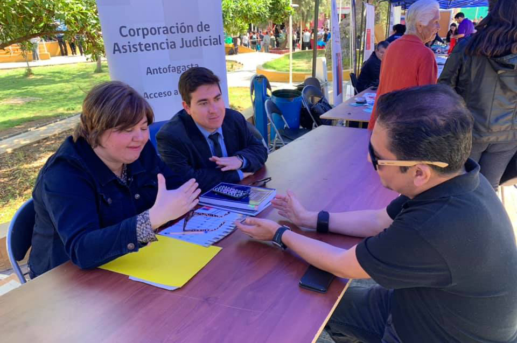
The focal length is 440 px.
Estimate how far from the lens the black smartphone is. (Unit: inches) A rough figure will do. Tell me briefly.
Roughly 37in.
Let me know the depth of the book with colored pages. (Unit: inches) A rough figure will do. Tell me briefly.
It's 50in away.
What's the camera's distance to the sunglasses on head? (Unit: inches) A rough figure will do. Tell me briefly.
Approximately 35in.
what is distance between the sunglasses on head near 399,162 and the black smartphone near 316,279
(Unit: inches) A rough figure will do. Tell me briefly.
roughly 12in
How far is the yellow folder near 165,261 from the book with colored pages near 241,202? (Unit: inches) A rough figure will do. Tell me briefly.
About 13in.
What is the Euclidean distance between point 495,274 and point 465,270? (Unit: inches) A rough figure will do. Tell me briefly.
3in or so.
